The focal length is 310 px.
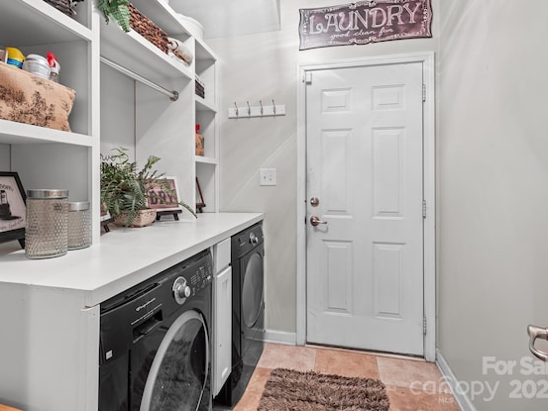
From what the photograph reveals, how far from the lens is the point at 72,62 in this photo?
119 cm

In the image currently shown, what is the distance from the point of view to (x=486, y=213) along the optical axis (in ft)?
4.66

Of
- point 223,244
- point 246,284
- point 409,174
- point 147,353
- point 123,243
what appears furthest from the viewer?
point 409,174

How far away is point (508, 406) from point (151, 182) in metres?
1.88

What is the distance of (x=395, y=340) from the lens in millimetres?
2177

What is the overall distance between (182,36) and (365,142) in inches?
55.1

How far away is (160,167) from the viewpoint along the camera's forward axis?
2.01 m

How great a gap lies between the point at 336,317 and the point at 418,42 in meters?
1.98

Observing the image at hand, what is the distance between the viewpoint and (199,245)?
3.93ft

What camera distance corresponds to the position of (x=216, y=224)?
67.6 inches

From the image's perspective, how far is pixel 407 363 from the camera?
208 centimetres

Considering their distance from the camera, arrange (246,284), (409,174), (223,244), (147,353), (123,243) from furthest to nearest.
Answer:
(409,174)
(246,284)
(223,244)
(123,243)
(147,353)

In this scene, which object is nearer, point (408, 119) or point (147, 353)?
point (147, 353)

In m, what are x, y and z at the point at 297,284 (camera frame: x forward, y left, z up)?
(2.29, -0.17, -0.58)

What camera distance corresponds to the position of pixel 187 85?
1.97 meters

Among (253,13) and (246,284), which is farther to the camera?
(253,13)

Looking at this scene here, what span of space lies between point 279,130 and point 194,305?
5.03 feet

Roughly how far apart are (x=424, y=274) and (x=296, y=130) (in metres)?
1.33

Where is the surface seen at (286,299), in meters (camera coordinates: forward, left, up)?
(2.32, -0.09, -0.70)

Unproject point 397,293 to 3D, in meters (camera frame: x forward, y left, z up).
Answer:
(2.17, -0.85, -0.60)

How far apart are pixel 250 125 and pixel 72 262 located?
1708 millimetres

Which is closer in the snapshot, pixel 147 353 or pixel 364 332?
pixel 147 353

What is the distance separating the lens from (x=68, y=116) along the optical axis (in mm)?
1191
